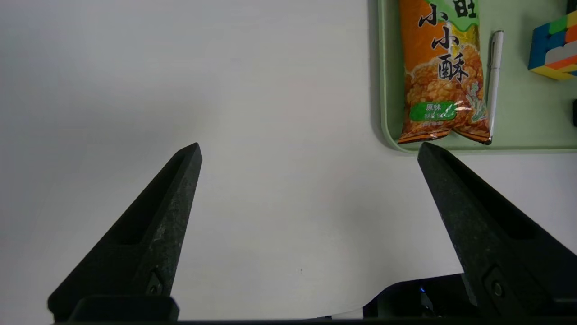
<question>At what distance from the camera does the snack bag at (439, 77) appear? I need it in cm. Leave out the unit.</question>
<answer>28.1</answer>
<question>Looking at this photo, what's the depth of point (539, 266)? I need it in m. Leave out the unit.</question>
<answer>0.067</answer>
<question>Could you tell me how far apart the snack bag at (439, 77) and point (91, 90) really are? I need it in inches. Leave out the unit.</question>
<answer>12.7</answer>
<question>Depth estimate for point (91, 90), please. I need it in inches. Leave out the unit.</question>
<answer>10.0</answer>
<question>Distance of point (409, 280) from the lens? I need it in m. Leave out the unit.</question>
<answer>0.323</answer>
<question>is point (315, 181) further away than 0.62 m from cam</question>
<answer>No.</answer>
